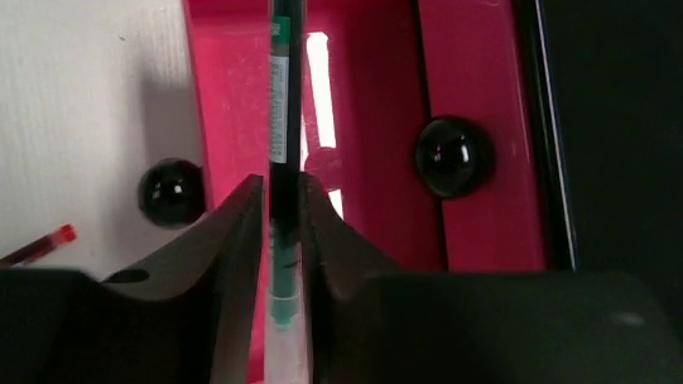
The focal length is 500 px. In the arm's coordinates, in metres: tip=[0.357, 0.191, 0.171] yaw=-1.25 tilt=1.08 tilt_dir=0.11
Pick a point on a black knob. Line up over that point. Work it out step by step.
Black knob: at (171, 187)
Where the gripper would land: (281, 187)
Gap right in the picture ~ -0.025 m
Gap up in the picture ~ 0.002 m
Picture right, in the arm's axes = (cos(yaw), sin(yaw)) = (cos(-1.25), sin(-1.25)) = (0.315, -0.949)
Picture up, in the arm's axes = (-sin(yaw), cos(yaw)) = (0.949, 0.315)
Move = gap right * picture right + gap up * picture up = -0.025 * (0.315, -0.949) + 0.002 * (0.949, 0.315) = (-0.006, 0.024) m
Goal = tip + move = (0.357, 0.191) + (-0.006, 0.024) = (0.351, 0.215) m
Distance to move = sqrt((-0.006)**2 + 0.024**2) = 0.025 m
Lined up to begin with (within 0.02 m)? 0.025 >= 0.02, so no
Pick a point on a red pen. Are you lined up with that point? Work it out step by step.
Red pen: at (65, 235)
Where the gripper would land: (281, 187)
Gap right in the picture ~ -0.070 m
Gap up in the picture ~ -0.021 m
Picture right, in the arm's axes = (cos(yaw), sin(yaw)) = (cos(-1.25), sin(-1.25)) = (0.315, -0.949)
Picture up, in the arm's axes = (-sin(yaw), cos(yaw)) = (0.949, 0.315)
Move = gap right * picture right + gap up * picture up = -0.070 * (0.315, -0.949) + (-0.021) * (0.949, 0.315) = (-0.042, 0.060) m
Goal = tip + move = (0.357, 0.191) + (-0.042, 0.060) = (0.315, 0.251) m
Distance to move = sqrt((-0.042)**2 + 0.060**2) = 0.073 m
Lined up (within 0.02 m)? 0.073 >= 0.02, so no
